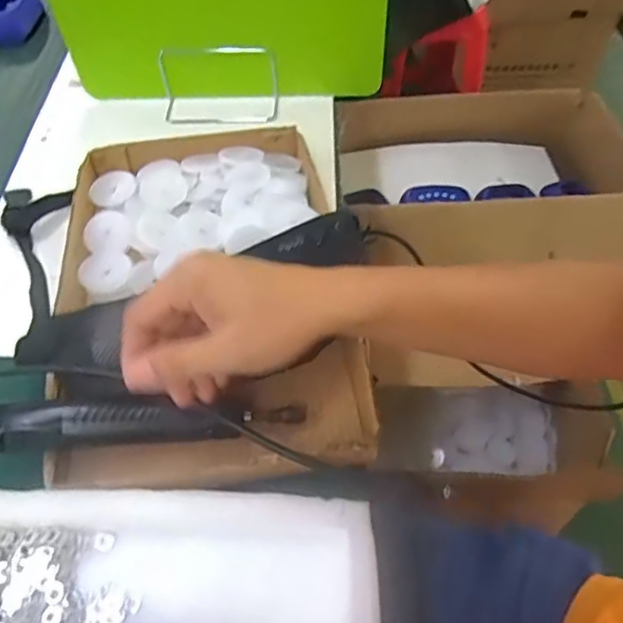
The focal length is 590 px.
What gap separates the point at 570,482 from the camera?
776mm

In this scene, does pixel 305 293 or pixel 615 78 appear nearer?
pixel 305 293

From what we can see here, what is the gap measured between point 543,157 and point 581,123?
0.11 metres

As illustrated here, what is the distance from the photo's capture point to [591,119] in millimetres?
1357

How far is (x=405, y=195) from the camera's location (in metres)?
1.30

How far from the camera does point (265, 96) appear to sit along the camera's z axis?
78.1cm

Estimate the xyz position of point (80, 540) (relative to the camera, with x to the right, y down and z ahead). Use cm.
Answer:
(-16.5, 16.4, 42.0)

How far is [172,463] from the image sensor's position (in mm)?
442

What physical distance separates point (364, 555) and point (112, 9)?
673mm

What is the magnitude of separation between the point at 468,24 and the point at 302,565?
4.501ft

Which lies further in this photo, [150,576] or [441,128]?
[441,128]

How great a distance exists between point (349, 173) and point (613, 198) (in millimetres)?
590

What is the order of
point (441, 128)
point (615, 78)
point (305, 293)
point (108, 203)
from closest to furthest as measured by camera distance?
1. point (305, 293)
2. point (108, 203)
3. point (441, 128)
4. point (615, 78)

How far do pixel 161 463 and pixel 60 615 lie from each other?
11.5 cm

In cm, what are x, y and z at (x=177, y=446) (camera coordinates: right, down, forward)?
(-10.4, 10.5, 45.5)

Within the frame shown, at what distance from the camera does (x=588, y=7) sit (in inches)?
66.18

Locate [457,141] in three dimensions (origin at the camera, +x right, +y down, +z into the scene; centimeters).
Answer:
(35.8, -41.5, 143.6)

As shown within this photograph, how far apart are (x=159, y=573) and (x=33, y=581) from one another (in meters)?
0.08

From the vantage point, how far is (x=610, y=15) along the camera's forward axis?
1734mm

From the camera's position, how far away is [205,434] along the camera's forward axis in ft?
1.52

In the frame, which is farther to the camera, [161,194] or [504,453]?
[504,453]

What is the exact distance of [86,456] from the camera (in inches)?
17.90

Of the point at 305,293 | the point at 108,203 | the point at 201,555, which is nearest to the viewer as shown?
the point at 305,293
